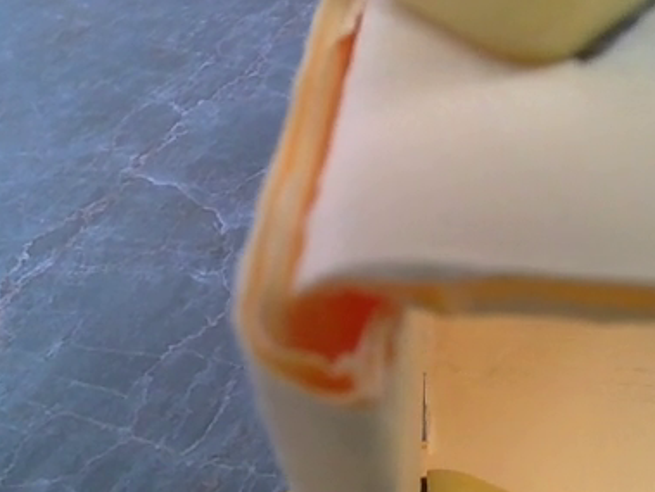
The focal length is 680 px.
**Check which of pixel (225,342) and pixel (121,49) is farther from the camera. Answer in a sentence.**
I'd go with pixel (121,49).

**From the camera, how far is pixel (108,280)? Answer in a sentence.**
It's roughly 17.0 cm from the lens.

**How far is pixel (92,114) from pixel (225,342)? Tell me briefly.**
approx 11.3 cm

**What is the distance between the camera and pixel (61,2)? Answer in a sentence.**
Its depth is about 29.8 cm.

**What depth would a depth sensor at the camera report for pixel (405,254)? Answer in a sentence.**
That's 3.9 cm.

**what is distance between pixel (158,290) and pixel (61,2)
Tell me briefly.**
Straight line: 18.8 cm.

